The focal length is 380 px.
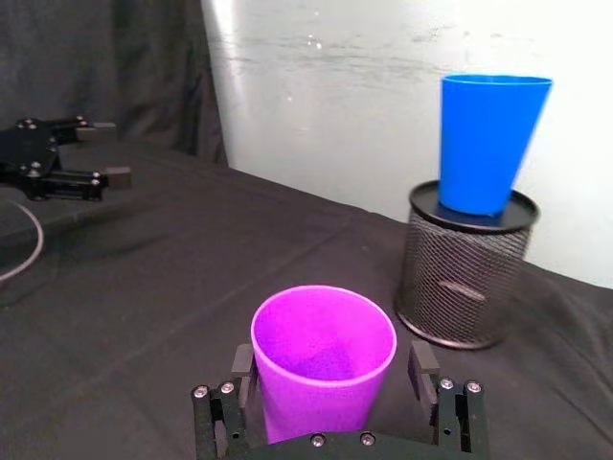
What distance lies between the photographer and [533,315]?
29.7 centimetres

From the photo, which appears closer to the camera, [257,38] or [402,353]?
[402,353]

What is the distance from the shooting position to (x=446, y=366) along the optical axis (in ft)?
0.82

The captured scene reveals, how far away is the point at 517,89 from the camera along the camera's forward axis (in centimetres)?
20.2

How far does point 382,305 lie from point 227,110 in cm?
87.2

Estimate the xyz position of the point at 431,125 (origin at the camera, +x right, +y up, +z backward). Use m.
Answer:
(0.229, 0.193, -0.687)

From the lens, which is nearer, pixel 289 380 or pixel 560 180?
pixel 289 380

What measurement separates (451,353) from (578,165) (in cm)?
46.9

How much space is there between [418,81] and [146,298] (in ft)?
1.93

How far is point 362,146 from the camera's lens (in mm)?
800

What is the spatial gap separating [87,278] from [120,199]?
0.645 ft

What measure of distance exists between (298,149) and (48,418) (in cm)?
77.8

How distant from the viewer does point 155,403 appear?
22.9 centimetres

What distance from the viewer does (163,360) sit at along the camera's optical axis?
261 millimetres

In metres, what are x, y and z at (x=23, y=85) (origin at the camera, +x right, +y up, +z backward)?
(-0.513, 0.263, -0.678)

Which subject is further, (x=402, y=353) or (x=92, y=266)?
(x=92, y=266)

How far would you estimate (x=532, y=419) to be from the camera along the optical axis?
0.712 ft

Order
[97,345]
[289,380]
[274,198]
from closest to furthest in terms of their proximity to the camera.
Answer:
[289,380]
[97,345]
[274,198]

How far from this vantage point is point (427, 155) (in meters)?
0.71

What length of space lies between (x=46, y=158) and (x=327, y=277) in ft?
0.84

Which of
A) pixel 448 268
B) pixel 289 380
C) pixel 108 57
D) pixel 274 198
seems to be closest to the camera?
pixel 289 380

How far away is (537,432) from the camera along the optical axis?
0.688ft

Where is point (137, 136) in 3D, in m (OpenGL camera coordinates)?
(-0.375, 0.209, -0.835)
